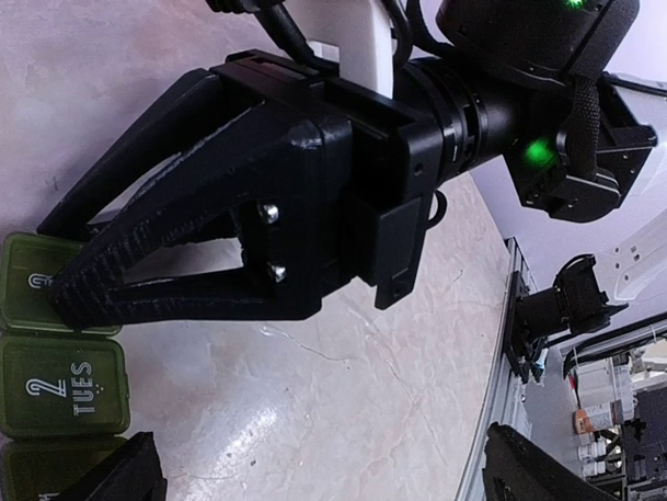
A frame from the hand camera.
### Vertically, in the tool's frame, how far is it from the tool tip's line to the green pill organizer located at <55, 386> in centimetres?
up 2.1 cm

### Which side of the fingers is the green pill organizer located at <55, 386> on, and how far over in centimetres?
left 7.2 cm

